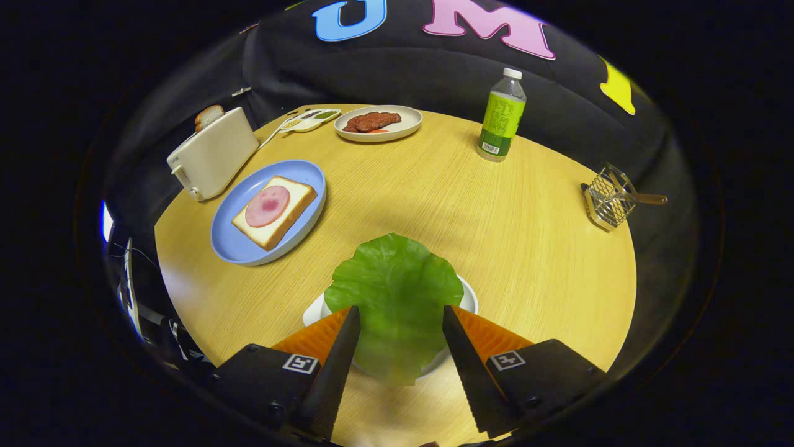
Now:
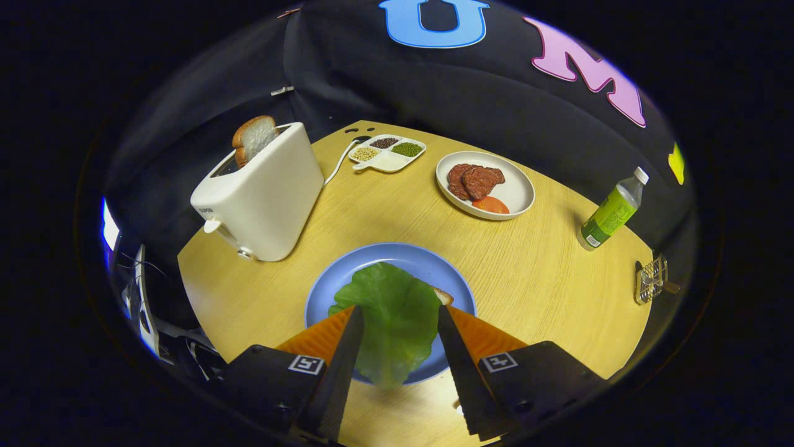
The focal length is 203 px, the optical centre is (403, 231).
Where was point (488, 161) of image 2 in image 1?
[388, 109]
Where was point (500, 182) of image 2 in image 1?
[395, 121]
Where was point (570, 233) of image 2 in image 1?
[467, 149]
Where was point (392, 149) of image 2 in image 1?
[314, 117]
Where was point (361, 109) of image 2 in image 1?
[305, 97]
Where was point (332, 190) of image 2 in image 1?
[263, 150]
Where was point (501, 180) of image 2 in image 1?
[396, 119]
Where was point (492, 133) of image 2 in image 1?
[403, 92]
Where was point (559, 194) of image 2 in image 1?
[463, 125]
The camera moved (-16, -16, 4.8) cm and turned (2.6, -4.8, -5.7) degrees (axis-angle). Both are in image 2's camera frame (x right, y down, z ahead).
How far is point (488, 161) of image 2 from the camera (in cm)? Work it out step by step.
In image 1: (388, 109)
Lens distortion: too large to triangulate
Estimated depth ≈ 41.7 cm
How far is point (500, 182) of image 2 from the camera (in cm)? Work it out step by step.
In image 1: (395, 121)
Lens distortion: too large to triangulate
Estimated depth ≈ 37.9 cm
